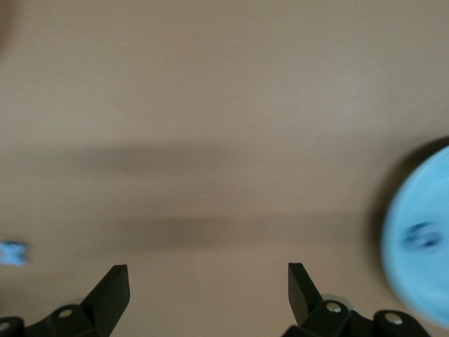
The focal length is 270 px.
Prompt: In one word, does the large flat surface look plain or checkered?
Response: Plain

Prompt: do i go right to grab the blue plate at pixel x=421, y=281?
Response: yes

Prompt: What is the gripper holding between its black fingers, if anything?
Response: Nothing, it's empty

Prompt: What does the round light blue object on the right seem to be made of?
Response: It seems to be made of plastic.

